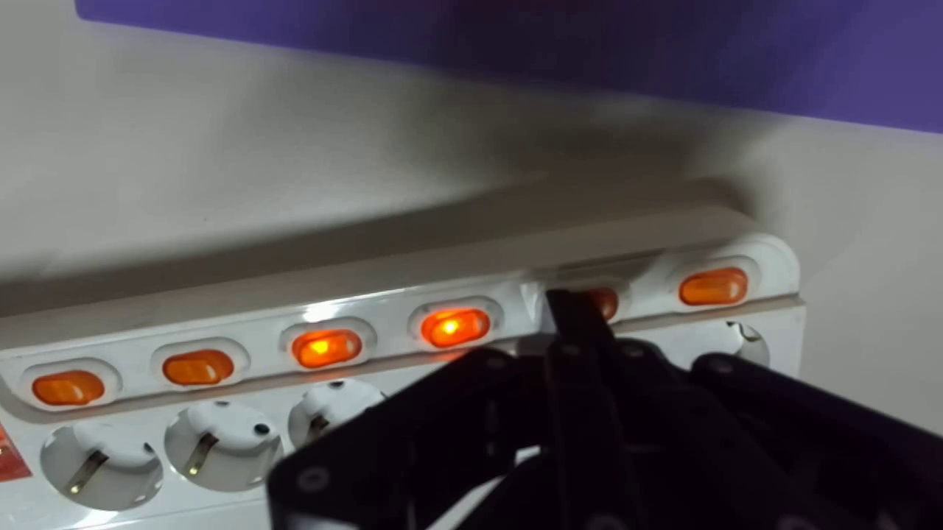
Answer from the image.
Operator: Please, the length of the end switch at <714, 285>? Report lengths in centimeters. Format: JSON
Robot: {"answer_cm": 2.3}
